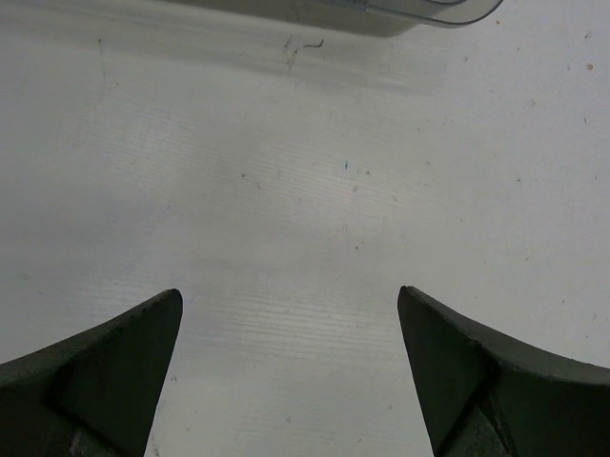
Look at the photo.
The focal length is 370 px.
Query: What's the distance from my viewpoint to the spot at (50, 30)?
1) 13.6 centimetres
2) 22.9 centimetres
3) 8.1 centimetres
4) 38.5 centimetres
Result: 2
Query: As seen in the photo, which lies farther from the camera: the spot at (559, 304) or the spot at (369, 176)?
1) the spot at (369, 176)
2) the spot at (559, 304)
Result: 2
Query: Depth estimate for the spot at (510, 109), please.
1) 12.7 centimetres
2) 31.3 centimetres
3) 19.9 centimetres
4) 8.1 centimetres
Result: 2
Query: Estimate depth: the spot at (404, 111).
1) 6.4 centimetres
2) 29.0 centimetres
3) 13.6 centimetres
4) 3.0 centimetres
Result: 2
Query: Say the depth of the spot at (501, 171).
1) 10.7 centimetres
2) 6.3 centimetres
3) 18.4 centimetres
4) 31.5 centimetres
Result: 4
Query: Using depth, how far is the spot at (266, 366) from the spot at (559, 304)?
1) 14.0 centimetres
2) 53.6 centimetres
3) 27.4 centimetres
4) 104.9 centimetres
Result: 3
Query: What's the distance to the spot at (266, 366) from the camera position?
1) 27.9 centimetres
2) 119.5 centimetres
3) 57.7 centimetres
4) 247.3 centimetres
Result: 1
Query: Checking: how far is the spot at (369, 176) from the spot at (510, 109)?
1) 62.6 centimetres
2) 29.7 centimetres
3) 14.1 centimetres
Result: 3
